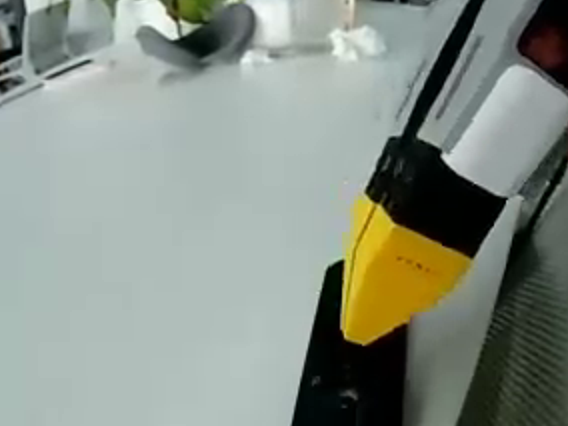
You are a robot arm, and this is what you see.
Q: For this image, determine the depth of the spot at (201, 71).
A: Along the camera's viewing axis, the spot at (201, 71) is 22.9 inches out.
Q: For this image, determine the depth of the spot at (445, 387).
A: Along the camera's viewing axis, the spot at (445, 387) is 5.6 inches out.
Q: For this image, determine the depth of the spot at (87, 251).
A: Along the camera's viewing axis, the spot at (87, 251) is 9.6 inches out.
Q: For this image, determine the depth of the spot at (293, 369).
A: Along the camera's viewing axis, the spot at (293, 369) is 6.2 inches out.
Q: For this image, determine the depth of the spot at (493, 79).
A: Along the camera's viewing axis, the spot at (493, 79) is 3.7 inches out.
